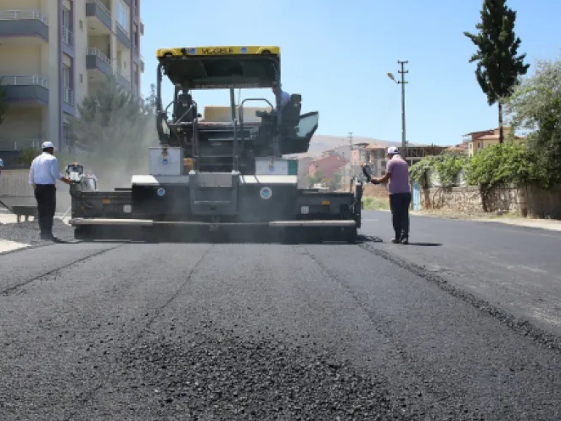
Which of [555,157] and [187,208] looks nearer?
[187,208]

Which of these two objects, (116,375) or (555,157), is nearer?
(116,375)

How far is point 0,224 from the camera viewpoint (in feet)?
50.6

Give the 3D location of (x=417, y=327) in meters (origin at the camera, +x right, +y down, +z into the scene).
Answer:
(0.95, 0.81, 5.10)

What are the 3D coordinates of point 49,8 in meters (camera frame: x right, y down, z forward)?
(-10.10, -8.82, 31.90)

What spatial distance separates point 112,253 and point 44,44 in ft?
79.4

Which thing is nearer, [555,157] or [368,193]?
[555,157]

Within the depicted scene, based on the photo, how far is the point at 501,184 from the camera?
30.0 metres

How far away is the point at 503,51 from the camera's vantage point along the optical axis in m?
36.5

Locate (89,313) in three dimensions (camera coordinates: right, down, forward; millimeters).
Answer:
(-1417, 764, 5438)

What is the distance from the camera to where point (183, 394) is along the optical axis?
139 inches

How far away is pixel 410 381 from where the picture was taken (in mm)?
3760

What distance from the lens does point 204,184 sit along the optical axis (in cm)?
1137

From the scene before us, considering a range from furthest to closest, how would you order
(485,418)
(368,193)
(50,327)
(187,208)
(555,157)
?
(368,193) → (555,157) → (187,208) → (50,327) → (485,418)

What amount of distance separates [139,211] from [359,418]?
8883 millimetres

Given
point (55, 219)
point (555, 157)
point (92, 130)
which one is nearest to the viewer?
point (55, 219)

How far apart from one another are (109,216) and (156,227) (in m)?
0.87

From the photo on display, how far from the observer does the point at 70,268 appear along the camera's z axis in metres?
8.00

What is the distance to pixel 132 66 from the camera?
4631cm

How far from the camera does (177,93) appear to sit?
12.3 m

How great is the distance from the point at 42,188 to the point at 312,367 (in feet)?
30.8

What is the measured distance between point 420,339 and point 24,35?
94.0ft

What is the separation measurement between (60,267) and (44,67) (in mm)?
25664
